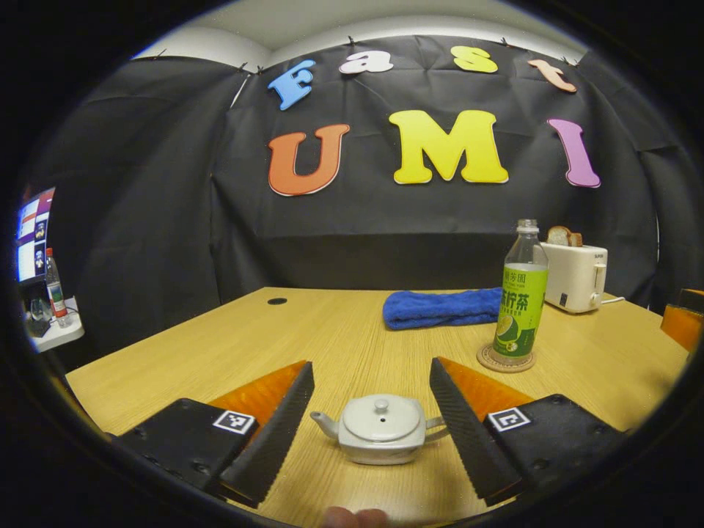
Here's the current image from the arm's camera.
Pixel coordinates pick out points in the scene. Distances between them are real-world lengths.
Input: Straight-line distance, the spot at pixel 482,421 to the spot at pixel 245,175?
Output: 95.5 centimetres
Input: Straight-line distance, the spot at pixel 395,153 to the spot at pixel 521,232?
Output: 53.5 centimetres
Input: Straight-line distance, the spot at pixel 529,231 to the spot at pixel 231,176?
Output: 94.8 centimetres
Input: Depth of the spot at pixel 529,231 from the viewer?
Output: 21.4 centimetres
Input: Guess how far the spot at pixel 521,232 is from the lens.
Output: 22.3 centimetres
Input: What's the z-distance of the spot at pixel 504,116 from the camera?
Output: 49.6 centimetres
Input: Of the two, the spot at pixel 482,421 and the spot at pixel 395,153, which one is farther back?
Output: The spot at pixel 395,153
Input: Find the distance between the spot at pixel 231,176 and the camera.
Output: 77.4 centimetres
